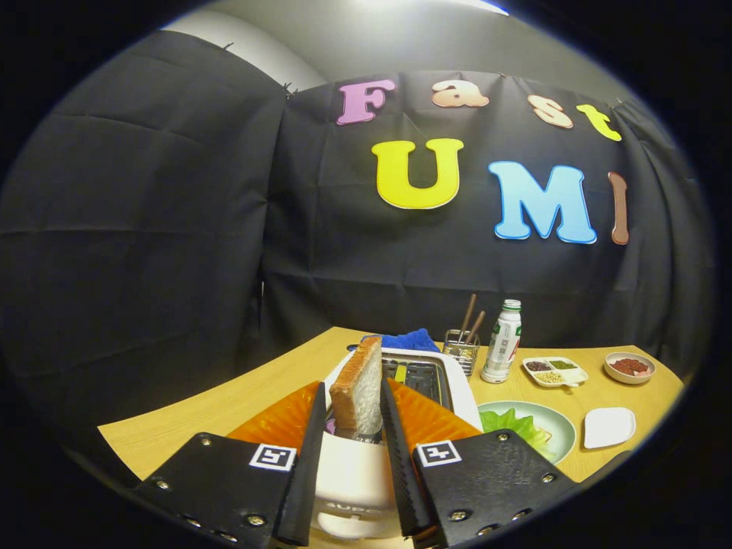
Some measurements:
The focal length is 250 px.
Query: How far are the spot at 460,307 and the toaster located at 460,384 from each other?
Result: roughly 577 mm
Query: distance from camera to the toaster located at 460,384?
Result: Around 183 mm.
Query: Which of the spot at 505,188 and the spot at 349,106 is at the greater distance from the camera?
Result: I think the spot at 349,106.
